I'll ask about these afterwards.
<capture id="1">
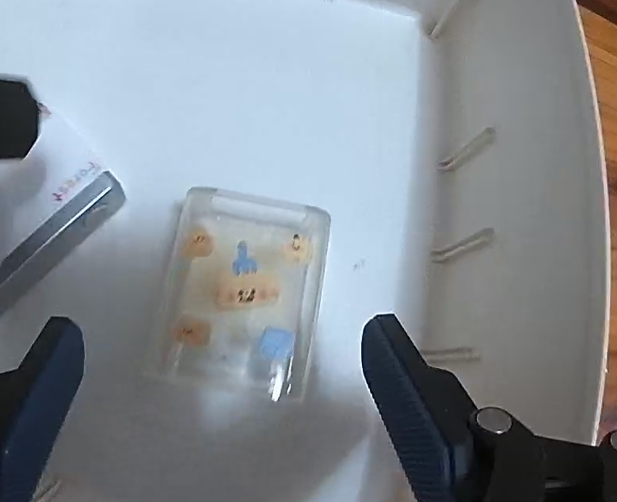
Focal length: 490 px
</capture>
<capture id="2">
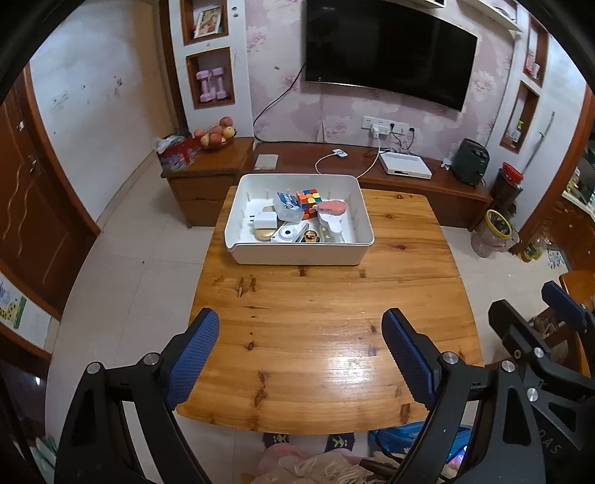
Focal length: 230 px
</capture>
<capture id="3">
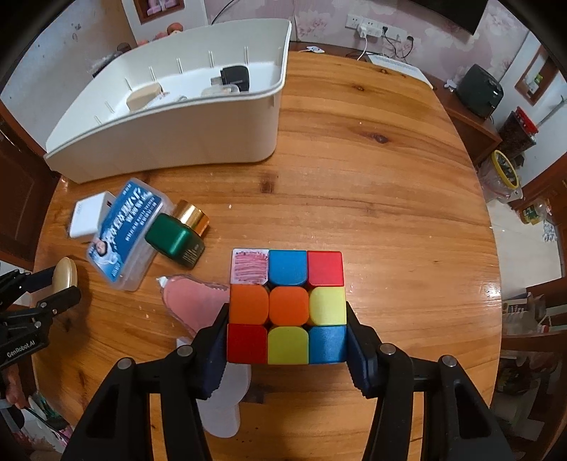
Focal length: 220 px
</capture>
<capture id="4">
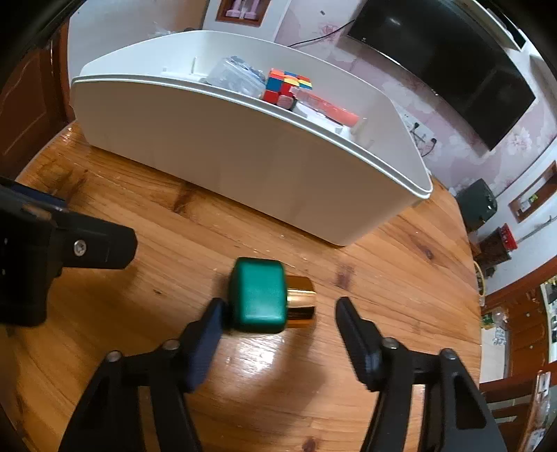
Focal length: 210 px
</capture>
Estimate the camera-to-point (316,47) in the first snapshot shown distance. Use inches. 7.5
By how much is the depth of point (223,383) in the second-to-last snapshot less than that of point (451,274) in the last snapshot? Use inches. 3.6
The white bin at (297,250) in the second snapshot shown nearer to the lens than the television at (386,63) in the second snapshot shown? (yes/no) Yes.
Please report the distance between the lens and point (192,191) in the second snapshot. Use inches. 46.7
